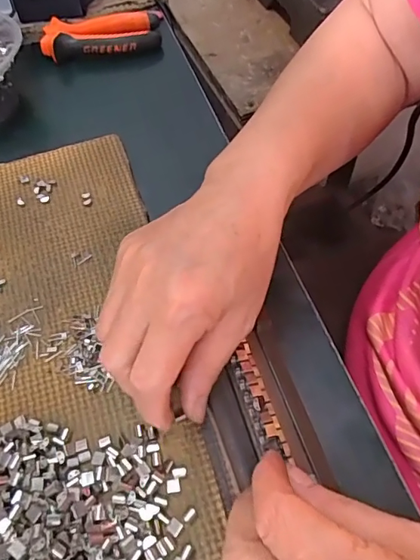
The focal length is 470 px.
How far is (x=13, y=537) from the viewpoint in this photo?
0.227m

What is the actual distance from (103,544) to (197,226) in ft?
0.518

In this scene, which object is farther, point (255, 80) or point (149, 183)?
point (149, 183)

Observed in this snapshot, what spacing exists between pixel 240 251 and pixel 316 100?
0.128 m

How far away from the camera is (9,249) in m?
0.334

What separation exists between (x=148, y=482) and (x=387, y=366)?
182mm

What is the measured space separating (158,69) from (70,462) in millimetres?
385

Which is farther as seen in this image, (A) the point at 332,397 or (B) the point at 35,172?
(B) the point at 35,172

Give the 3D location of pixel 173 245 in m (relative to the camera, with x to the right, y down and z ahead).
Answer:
(-0.019, -0.017, 0.235)

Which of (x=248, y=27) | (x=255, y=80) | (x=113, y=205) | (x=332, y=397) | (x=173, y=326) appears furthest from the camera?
(x=248, y=27)

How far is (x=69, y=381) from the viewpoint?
0.921 feet

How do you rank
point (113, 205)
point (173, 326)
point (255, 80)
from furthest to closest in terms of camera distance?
point (255, 80) → point (113, 205) → point (173, 326)

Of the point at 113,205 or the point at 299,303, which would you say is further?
the point at 113,205

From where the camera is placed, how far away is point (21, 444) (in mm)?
256

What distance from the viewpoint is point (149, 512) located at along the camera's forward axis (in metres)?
0.240

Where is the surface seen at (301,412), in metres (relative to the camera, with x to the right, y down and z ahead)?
(0.052, 0.074, 0.281)

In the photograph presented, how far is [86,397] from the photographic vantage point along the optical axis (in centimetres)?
27.7

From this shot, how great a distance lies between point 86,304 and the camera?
1.009ft

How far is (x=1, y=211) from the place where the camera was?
0.351 metres

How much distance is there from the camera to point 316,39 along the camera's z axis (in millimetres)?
331

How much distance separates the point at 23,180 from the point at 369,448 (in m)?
0.306

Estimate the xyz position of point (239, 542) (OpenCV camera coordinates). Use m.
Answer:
(0.011, 0.103, 0.197)

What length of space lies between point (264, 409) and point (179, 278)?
0.087m
